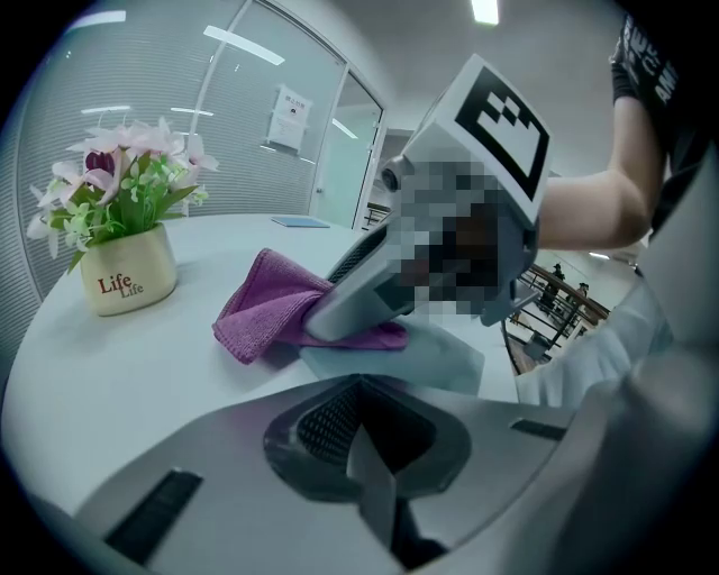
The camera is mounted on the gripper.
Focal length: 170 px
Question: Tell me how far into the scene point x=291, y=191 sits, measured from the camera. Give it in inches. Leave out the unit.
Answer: 52.8

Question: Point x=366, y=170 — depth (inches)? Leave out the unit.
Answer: 82.9

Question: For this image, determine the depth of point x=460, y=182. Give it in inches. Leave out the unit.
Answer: 3.0

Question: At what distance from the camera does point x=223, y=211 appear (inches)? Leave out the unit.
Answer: 37.3

